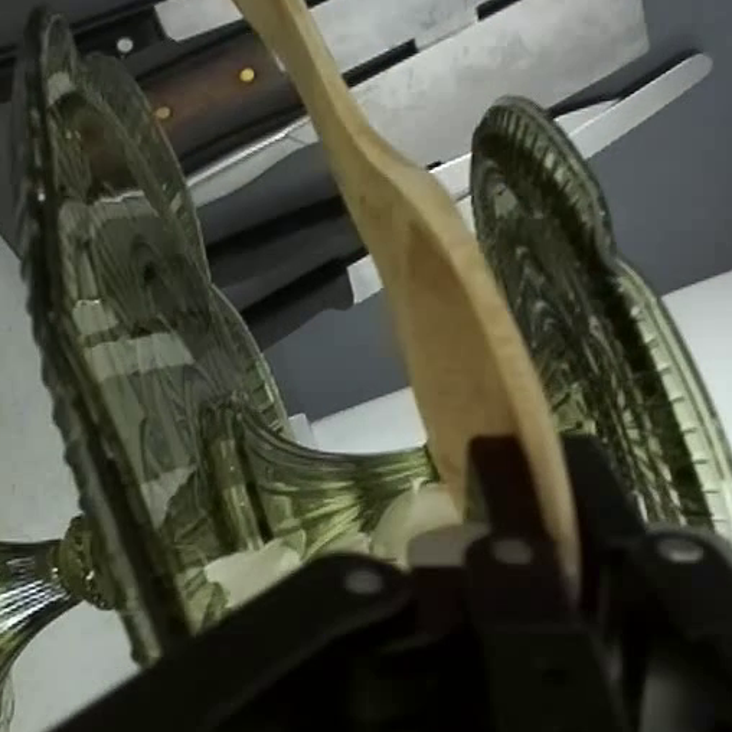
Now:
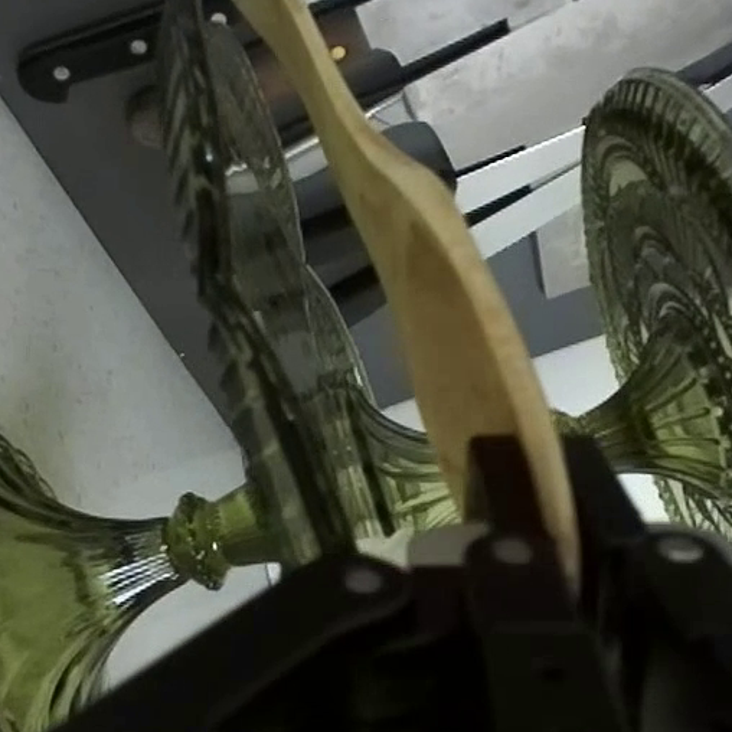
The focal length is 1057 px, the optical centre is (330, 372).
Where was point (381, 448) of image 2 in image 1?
[268, 468]
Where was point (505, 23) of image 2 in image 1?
[412, 44]
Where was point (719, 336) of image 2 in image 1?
[586, 353]
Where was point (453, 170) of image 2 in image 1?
hidden
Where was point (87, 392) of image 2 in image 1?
[2, 414]
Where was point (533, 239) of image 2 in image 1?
hidden
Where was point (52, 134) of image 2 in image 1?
out of view
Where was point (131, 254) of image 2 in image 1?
hidden
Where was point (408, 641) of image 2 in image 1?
on the gripper
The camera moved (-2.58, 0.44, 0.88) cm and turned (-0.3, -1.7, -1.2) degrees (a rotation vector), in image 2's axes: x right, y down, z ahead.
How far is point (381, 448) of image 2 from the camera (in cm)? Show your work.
Match in image 1: (268, 468)
Lens distortion: small
Corrected for the turn = (268, 468) rotated by (0.3, 1.7, 1.2) degrees = (298, 461)
Disparity in x = 298 − 381 = -83 px
Pixels from centre = 298 − 330 = -32 px
Depth = (focal length × move right − pixels from centre × move ahead) / disparity = (1057 × (-2.58) − (-32) × 0.88) / (-83) = (-2727.06 − (-28.16)) / (-83) = -2698.9 / (-83) = 32.5 cm
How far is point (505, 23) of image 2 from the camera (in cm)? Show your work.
Match in image 1: (412, 44)
Lens distortion: small
Corrected for the turn = (412, 44) rotated by (0.3, 1.7, 1.2) degrees = (451, 39)
Disparity in x = 451 − 505 = -54 px
Pixels from centre = 451 − 330 = 121 px
Depth = (focal length × move right − pixels from centre × move ahead) / disparity = (1057 × (-2.58) − 121 × 0.88) / (-54) = (-2727.06 − 106.48) / (-54) = -2833.54 / (-54) = 52.5 cm
